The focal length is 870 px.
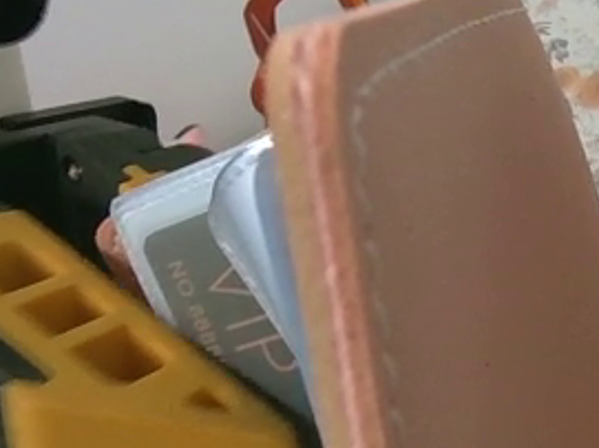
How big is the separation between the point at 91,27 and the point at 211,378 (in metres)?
0.632

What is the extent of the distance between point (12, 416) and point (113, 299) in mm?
24

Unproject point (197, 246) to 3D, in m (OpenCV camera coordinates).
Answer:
(-0.014, 0.003, 0.129)

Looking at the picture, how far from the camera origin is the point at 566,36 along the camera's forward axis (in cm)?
61.6

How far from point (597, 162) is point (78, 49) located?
41.9 cm

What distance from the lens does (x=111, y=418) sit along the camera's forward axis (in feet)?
0.400

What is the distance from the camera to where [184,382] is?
0.425ft

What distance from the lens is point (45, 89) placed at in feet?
2.362

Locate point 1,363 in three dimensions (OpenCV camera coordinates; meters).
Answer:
(-0.040, 0.019, 0.125)

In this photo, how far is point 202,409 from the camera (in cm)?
12.8

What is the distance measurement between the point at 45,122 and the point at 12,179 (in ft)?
0.080

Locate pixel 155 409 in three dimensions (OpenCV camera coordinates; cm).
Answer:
(-1.9, 2.6, 12.4)

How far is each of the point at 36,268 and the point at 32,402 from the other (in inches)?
1.18

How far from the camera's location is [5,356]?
126 millimetres

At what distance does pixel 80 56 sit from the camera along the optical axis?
723 millimetres

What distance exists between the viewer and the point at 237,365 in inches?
5.25

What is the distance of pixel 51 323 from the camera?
137 mm

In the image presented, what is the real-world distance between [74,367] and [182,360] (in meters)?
0.015
